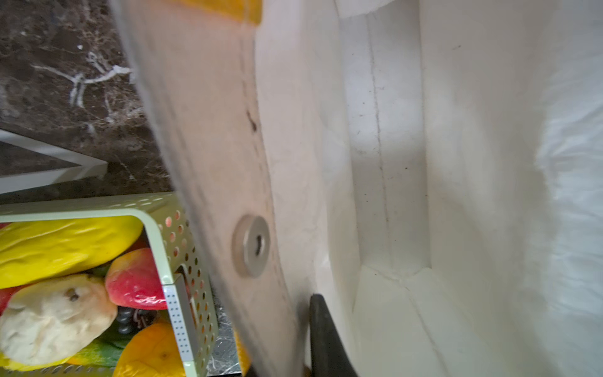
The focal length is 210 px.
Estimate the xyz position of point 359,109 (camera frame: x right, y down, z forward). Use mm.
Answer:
(59, -73, 213)

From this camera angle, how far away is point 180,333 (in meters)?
0.189

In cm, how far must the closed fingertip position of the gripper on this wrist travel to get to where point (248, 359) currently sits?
4.0

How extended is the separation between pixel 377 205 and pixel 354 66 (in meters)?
0.137

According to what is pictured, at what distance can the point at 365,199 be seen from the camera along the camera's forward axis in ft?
0.774

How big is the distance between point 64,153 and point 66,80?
0.073 meters

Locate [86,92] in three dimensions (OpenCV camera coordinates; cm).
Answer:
(-22.6, -9.3, 22.1)

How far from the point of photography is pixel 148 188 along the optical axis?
245 millimetres

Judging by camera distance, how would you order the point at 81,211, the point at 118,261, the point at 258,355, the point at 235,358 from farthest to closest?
the point at 235,358, the point at 118,261, the point at 81,211, the point at 258,355

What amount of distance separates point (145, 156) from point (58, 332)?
0.515ft

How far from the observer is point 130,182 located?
0.799 ft

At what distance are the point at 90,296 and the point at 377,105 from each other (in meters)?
0.305

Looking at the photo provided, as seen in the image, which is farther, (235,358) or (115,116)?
(235,358)

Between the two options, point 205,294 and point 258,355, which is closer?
point 258,355

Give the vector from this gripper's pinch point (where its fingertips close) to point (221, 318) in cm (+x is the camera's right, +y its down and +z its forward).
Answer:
(-10.4, 11.2, 18.4)

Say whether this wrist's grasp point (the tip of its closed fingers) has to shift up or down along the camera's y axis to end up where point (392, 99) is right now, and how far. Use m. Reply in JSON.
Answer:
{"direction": "up", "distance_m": 0.131}

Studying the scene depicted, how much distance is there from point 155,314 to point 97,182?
0.160 meters

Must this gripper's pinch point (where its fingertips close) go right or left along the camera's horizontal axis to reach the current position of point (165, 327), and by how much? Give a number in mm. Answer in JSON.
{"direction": "left", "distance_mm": 140}

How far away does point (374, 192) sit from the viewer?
23.3 centimetres

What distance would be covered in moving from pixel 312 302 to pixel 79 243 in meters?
0.214

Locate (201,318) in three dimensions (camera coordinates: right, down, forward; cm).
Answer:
(-10.8, 13.4, 22.9)

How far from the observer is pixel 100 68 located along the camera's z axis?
216 millimetres

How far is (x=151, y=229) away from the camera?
0.166m

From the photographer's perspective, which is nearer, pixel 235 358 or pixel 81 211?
pixel 81 211

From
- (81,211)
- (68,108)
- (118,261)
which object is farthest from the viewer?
(68,108)

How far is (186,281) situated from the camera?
199 mm

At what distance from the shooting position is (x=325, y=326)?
0.072 m
